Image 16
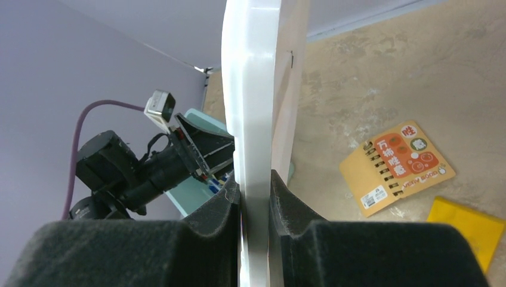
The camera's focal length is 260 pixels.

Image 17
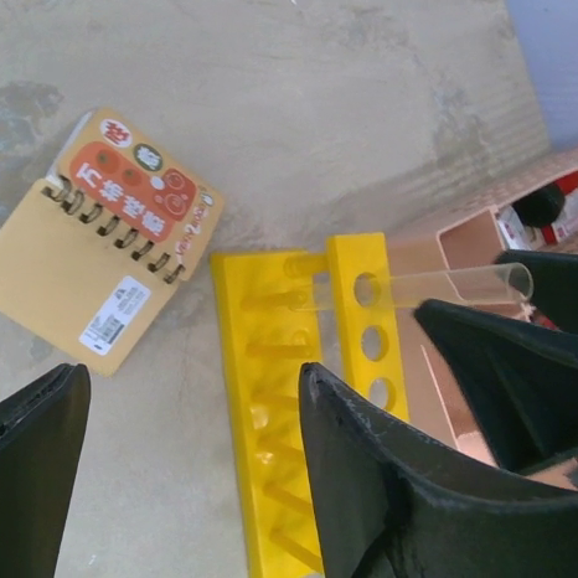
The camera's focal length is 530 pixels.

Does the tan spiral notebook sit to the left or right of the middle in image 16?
right
